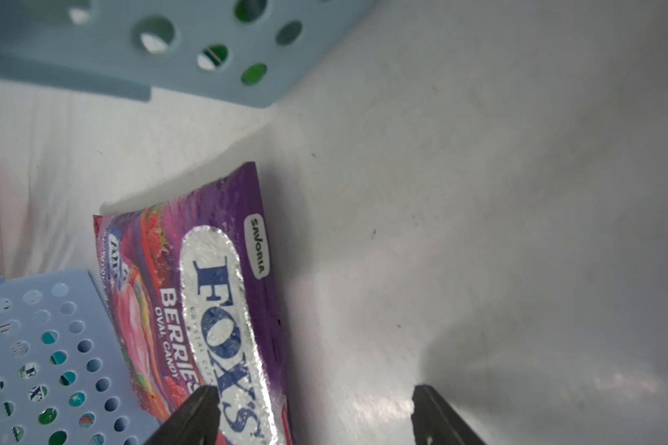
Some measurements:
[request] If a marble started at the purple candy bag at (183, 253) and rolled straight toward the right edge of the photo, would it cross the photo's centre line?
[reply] yes
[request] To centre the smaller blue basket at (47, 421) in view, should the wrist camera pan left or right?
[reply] left
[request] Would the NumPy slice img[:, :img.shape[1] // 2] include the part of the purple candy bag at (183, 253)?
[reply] yes
